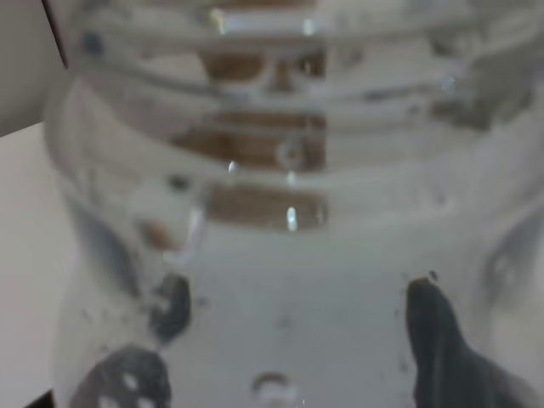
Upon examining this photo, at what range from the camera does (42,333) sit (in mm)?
165

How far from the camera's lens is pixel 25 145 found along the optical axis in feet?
0.83

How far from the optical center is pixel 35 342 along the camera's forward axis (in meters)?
0.16

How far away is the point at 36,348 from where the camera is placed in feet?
0.53

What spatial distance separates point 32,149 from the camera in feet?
0.82

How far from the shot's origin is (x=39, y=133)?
10.29 inches

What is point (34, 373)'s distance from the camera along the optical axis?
154mm

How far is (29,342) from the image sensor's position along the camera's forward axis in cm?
16.3

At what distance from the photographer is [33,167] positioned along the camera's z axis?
0.783ft
